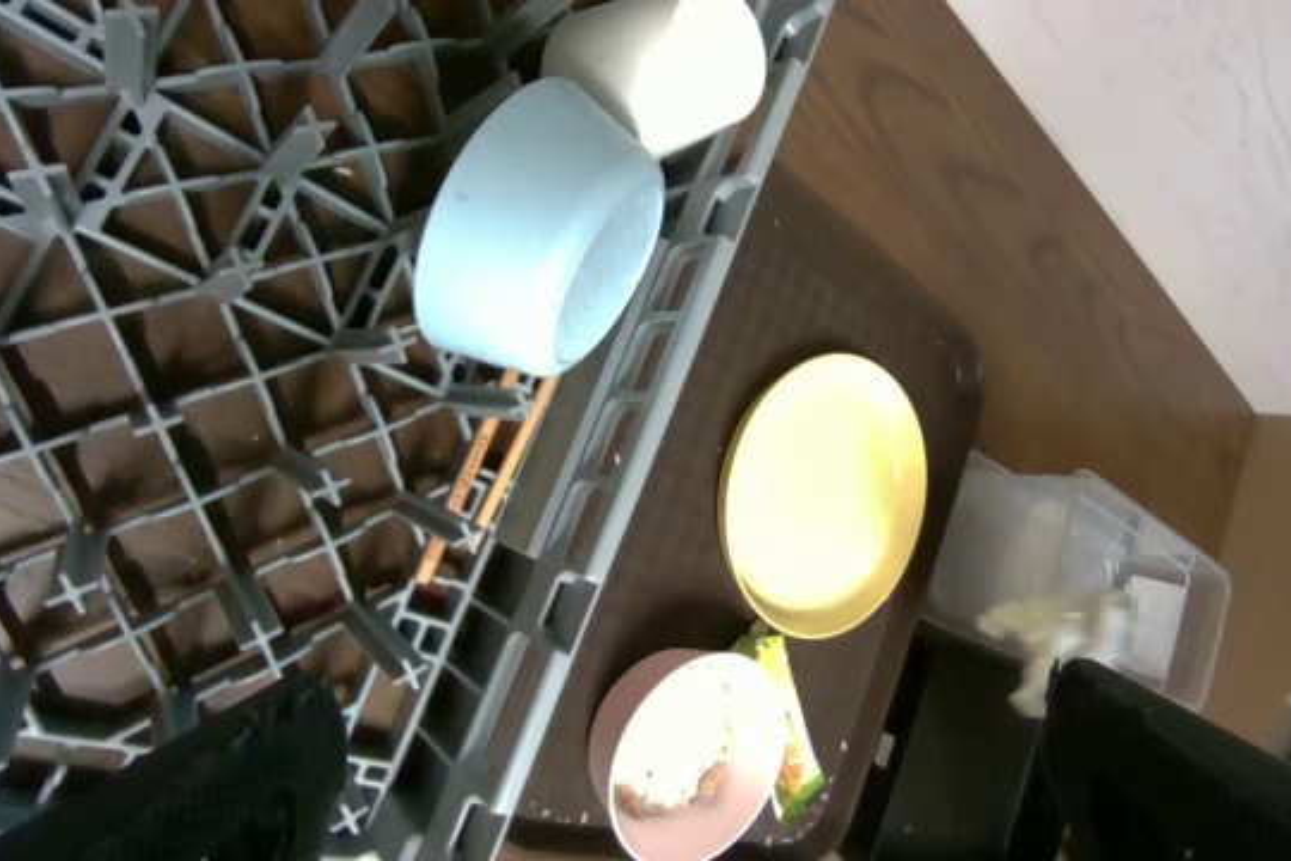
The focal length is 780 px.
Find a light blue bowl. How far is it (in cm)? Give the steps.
Position in the image: (539, 240)
Endpoints: (478, 357), (601, 111)
Size in pixels = sqrt((601 - 478)**2 + (357 - 111)**2) = 275 px
Physical size ~ 10.1 cm
Depth = focal length * physical size / size in pixels = 780 * 10.1 / 275 = 28.6 cm
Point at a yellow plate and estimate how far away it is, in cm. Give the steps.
Position in the image: (826, 469)
Endpoints: (823, 357), (823, 637)
Size in pixels = 637 - 357 = 280 px
Physical size ~ 18.2 cm
Depth = focal length * physical size / size in pixels = 780 * 18.2 / 280 = 50.7 cm
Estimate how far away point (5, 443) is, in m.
0.274
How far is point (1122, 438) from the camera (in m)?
0.773
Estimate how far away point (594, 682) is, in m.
0.428
